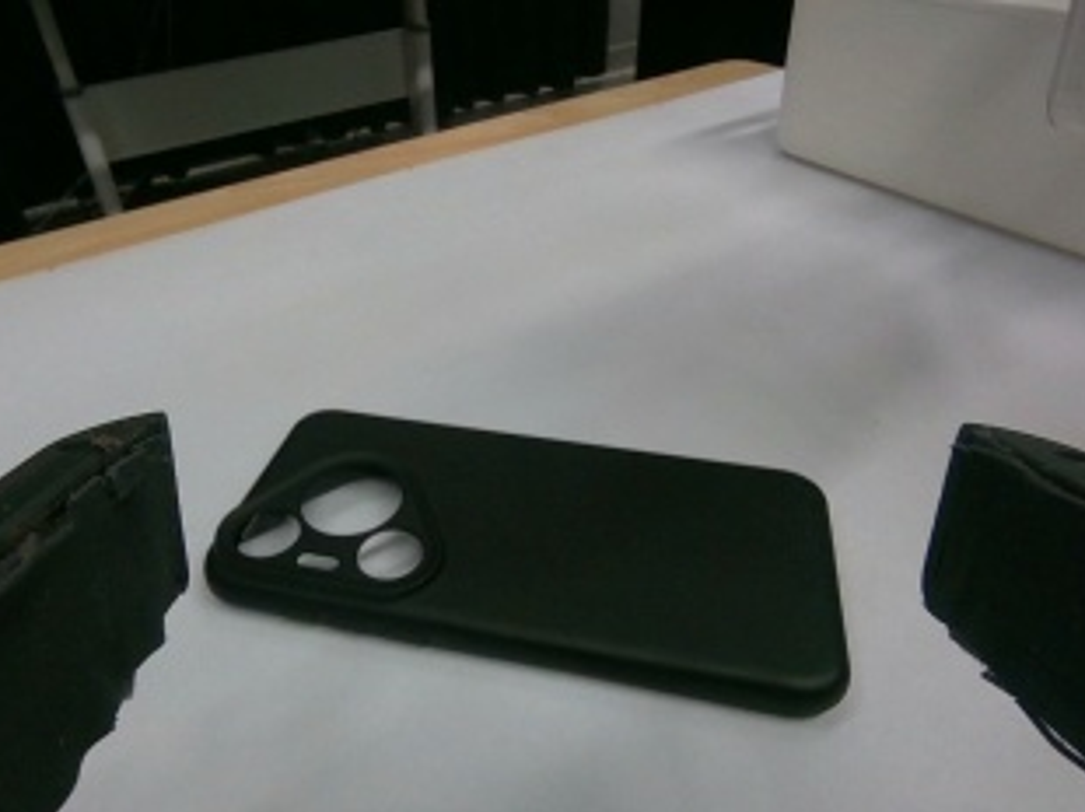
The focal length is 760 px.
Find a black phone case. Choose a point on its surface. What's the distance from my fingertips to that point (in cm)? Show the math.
Where the fingertips would meet: pixel (548, 472), depth ≈ 11.4 cm
Black phone case: pixel (628, 568), depth ≈ 19.8 cm
Forward = object depth - fingertip depth = 19.8 - 11.4 = 8.4 cm
Right of the fingertips ≈ 2.8 cm
Down from the fingertips ≈ 3.1 cm
Total distance = sqrt(forward^2 + right^2 + down^2) = sqrt(8.4^2 + 2.8^2 + 3.1^2) = 9.4 cm
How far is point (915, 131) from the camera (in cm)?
37.2
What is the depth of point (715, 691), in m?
0.176
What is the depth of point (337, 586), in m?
0.196
